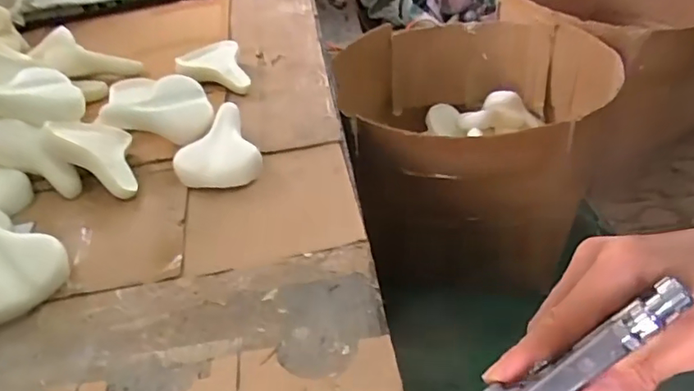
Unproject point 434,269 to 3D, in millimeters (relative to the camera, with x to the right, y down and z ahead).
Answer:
(288, 243, 1738)

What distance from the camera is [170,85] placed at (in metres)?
1.428

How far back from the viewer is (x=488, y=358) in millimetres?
1622

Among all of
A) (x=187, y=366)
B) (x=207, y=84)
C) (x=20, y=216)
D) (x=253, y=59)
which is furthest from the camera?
(x=253, y=59)

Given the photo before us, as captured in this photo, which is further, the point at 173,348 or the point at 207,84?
the point at 207,84

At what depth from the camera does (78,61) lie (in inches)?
67.27

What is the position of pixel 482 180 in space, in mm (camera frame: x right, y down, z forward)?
(379, -41, 1490)

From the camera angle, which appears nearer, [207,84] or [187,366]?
[187,366]

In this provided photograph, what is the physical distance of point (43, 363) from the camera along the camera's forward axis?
878mm

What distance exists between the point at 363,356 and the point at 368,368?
0.079ft

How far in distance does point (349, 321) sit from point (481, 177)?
0.761 metres

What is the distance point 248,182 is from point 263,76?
19.56 inches

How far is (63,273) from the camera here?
1034 mm

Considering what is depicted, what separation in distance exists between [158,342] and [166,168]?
582 mm

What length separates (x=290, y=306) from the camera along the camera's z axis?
0.908 metres

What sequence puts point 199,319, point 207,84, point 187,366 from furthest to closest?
1. point 207,84
2. point 199,319
3. point 187,366

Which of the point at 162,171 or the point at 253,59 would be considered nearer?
the point at 162,171

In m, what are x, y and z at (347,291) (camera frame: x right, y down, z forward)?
(0.001, 0.169, 0.930)

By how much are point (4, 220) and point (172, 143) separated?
433 millimetres

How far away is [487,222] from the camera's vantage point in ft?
5.291

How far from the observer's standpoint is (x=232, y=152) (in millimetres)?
1248

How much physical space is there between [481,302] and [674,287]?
62.23 inches

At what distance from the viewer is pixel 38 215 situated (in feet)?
4.070
